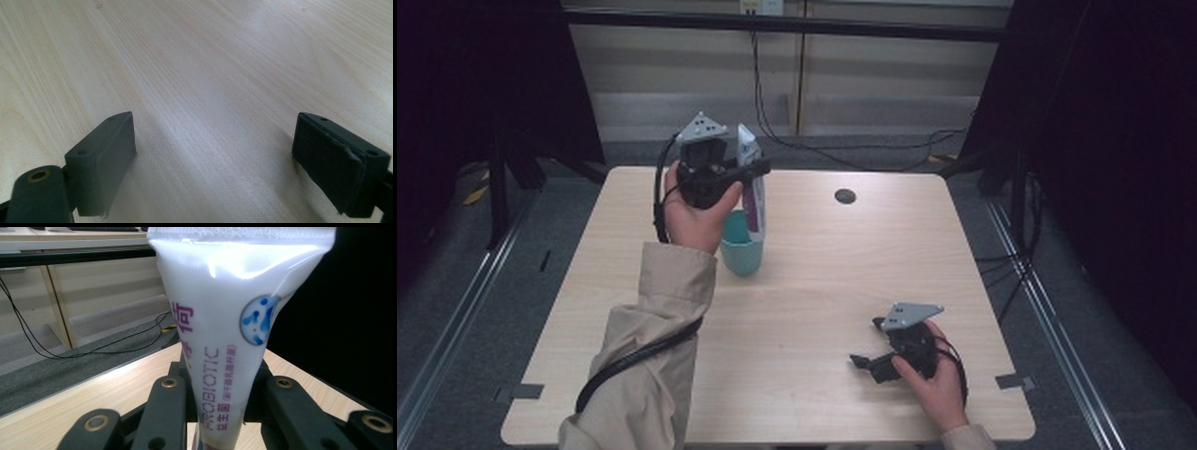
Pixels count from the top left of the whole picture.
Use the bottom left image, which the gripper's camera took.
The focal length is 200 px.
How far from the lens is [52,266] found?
1059 mm

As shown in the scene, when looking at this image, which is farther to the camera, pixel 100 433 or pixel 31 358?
pixel 31 358

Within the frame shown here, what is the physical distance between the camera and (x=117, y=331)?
5.246 ft

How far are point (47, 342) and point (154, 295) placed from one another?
0.825 m

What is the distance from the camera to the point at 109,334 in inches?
60.52

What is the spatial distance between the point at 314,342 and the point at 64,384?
131.2 centimetres

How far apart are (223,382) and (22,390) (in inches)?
53.95

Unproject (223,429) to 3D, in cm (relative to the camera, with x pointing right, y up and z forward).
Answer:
(1.0, -3.5, 7.8)

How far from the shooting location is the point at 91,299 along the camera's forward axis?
51.11 inches

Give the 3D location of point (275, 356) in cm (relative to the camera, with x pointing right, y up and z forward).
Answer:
(22.2, -5.0, 56.5)

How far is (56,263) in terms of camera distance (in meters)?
0.766

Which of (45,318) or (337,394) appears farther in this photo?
(45,318)

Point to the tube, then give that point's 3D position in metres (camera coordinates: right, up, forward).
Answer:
(223, 342), at (0.007, -0.001, 0.057)

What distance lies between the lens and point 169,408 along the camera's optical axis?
0.060m

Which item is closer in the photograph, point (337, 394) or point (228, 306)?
point (228, 306)

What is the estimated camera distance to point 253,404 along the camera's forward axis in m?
0.080

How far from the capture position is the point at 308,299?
87.6 cm

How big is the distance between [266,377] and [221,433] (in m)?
0.028
